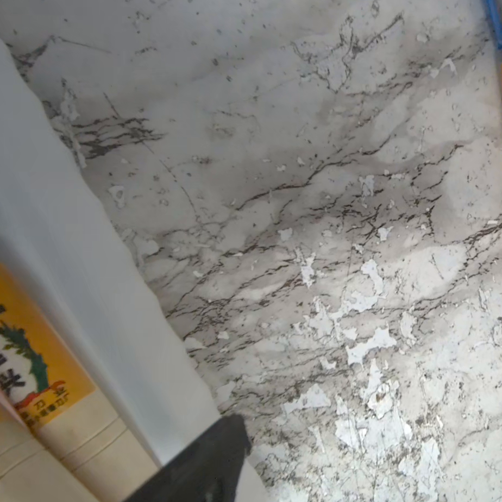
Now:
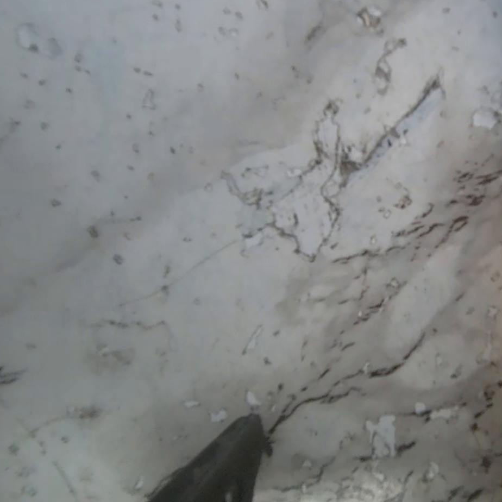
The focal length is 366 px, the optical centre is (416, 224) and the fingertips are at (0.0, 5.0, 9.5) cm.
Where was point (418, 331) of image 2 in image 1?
[387, 134]
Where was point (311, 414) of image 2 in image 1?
[331, 171]
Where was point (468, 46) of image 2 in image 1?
[416, 2]
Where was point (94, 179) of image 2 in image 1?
[217, 34]
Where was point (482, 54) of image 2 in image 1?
[422, 7]
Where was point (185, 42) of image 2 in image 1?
out of view
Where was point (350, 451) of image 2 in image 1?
[351, 192]
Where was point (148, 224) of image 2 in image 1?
[247, 62]
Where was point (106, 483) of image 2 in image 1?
[213, 200]
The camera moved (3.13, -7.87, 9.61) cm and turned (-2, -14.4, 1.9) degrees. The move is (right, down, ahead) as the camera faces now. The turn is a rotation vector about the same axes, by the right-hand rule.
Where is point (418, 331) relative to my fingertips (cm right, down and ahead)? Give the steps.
Same point in image 1: (387, 134)
Lens distortion: small, but non-square pixels can throw off triangulation
Estimated depth ~ 9.6 cm
Right of the camera ~ 0.0 cm
Down from the camera ~ 2.6 cm
Offset = (right, down, depth) - fingertips = (0.0, 2.6, 9.6) - (0.0, 5.0, 9.5) = (0.0, -2.4, 0.1) cm
Between the fingers? no
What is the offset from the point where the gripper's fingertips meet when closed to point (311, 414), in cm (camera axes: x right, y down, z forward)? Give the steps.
Same point in image 1: (331, 171)
Lens distortion: small
Corrected for the turn = (331, 171) rotated by (2, 14.4, -1.9) degrees = (422, 161)
Parallax in y = 161 - 414 = -253 px
Pixels from centre = 161 - 224 = -63 px
Depth = (focal length * move down - pixels from centre * move ahead) / parallax = (366 * (-7.87) - (-63) * 9.61) / (-253) = (-2880.42 - (-605.43)) / (-253) = -2274.99 / (-253) = 9.0 cm
Right of the camera ~ -2.6 cm
Down from the camera ~ 4.4 cm
Offset = (right, down, depth) - fingertips = (-2.6, 4.4, 9.0) - (0.0, 5.0, 9.5) = (-2.6, -0.6, -0.5) cm
Between the fingers? maybe
